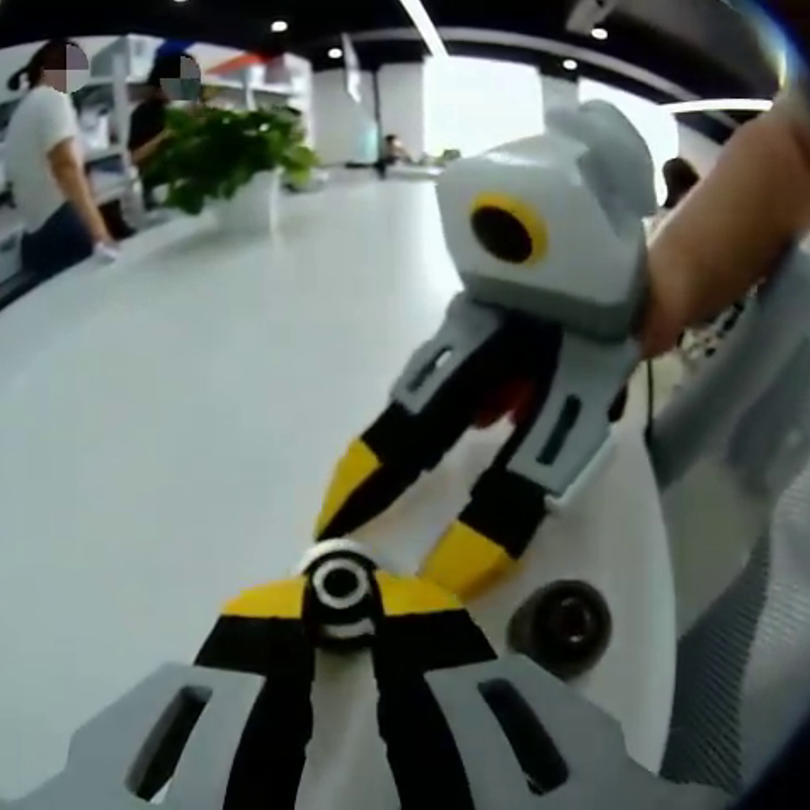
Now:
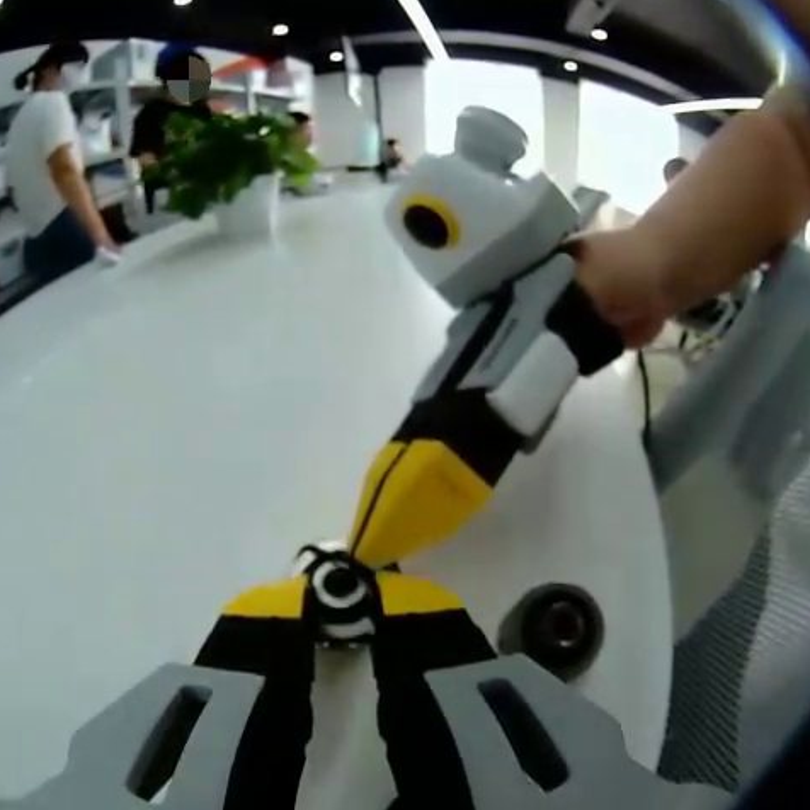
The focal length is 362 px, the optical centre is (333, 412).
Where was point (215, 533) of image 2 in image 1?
[221, 533]
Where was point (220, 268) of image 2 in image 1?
[220, 264]
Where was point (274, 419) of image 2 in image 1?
[279, 417]
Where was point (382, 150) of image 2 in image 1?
[380, 147]
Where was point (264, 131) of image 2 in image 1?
[264, 128]
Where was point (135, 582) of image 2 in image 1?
[140, 584]
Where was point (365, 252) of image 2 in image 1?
[366, 249]
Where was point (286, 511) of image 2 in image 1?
[294, 510]
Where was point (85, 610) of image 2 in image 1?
[89, 612]
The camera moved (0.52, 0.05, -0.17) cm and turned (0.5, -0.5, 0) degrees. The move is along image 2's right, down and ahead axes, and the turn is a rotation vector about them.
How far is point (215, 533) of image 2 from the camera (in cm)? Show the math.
Match in image 1: (221, 533)
Lens distortion: too large to triangulate
Depth ≈ 16.2 cm
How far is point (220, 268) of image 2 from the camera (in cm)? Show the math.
Match in image 1: (220, 264)
Lens distortion: too large to triangulate
Depth ≈ 51.2 cm
